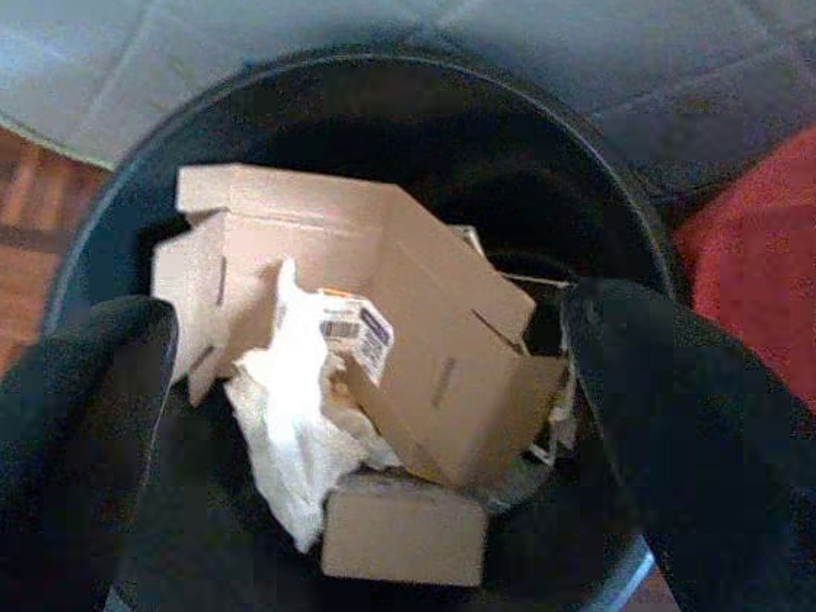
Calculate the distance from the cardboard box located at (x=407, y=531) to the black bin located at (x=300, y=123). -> 22.4 cm
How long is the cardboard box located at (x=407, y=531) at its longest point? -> 8.0 cm
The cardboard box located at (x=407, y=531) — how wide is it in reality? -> 5.1 cm
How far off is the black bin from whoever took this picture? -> 32.8 cm
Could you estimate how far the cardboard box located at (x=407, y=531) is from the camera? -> 29.8 cm
